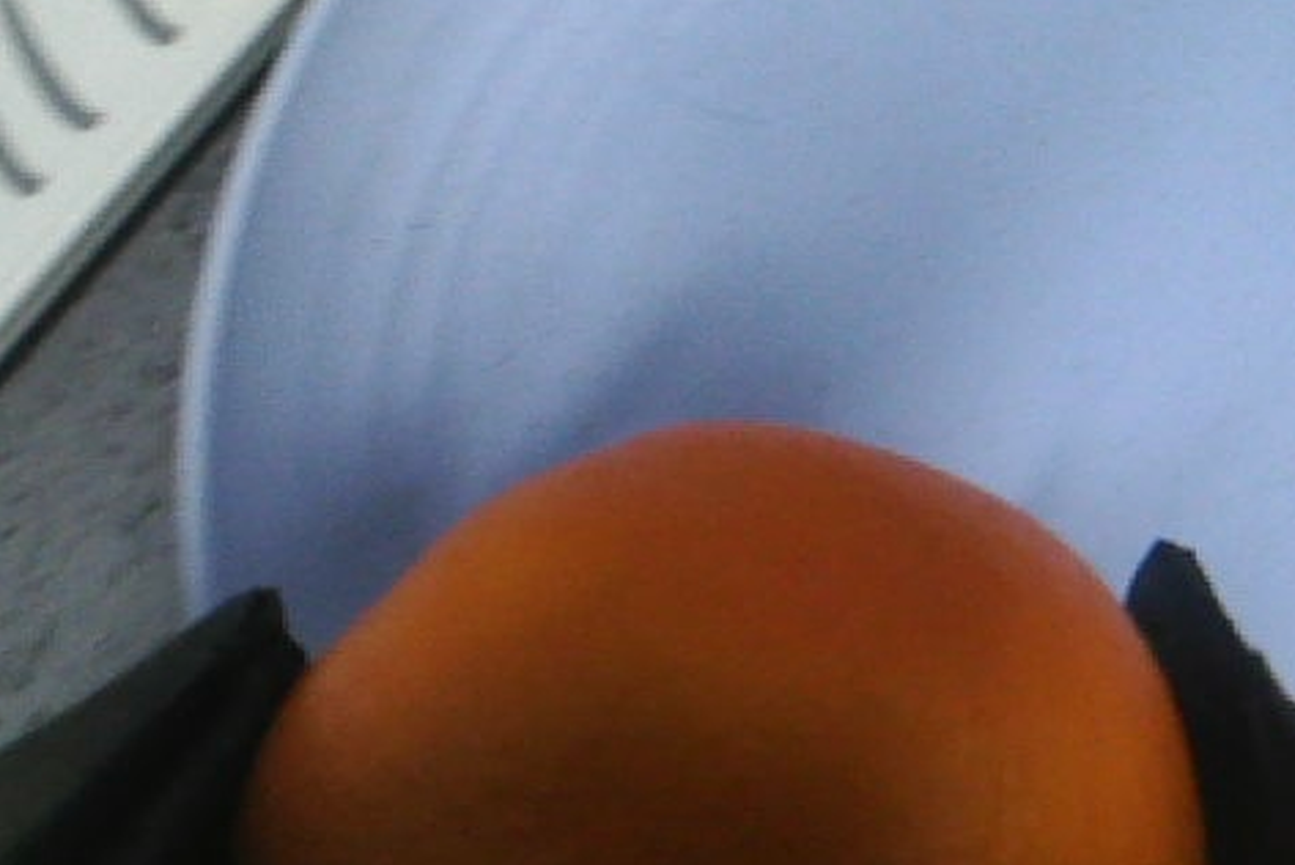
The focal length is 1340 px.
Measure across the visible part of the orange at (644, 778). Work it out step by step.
True size ≈ 6.4 cm
Edges: (253, 778), (1192, 778)
Apparent size = 1192 - 253 = 939 px
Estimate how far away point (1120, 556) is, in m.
0.177
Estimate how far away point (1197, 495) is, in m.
0.178
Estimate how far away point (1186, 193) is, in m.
0.188
